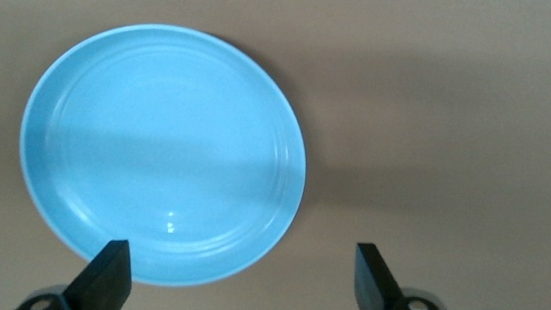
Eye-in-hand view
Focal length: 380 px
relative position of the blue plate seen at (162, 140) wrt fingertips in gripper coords Left 2.7 inches, then up 1.0 inches, then forward 4.8 inches.
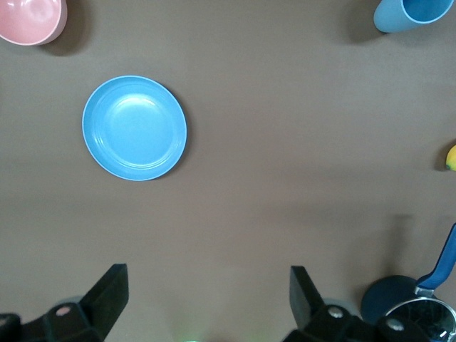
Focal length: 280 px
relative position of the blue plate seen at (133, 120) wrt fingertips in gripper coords Left 6.8 inches, then up 4.5 inches, then forward 15.2 inches.
